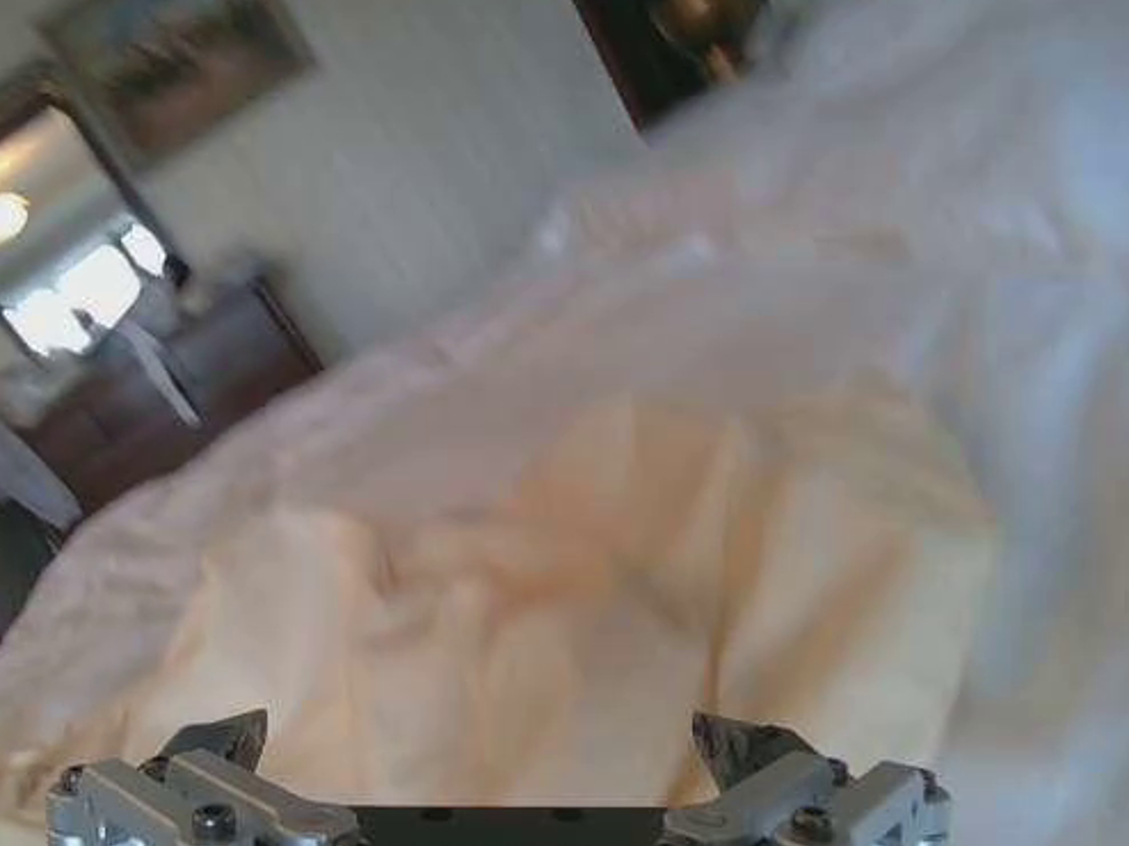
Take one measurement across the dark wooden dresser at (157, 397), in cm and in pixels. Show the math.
Actual size ~ 99.4 cm
Edges: (51, 468), (287, 311)
Size in the image = sqrt((287 - 51)**2 + (468 - 311)**2) = 283 px
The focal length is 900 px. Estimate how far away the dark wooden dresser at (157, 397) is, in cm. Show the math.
Depth = focal length * actual size / size in the image = 900 * 99.4 / 283 = 316.1 cm
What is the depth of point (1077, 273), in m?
0.42
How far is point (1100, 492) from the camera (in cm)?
30.9
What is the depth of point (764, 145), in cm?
89.4
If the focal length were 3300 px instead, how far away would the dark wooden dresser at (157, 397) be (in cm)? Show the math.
Depth = focal length * actual size / size in the image = 3300 * 99.4 / 283 = 1159.1 cm
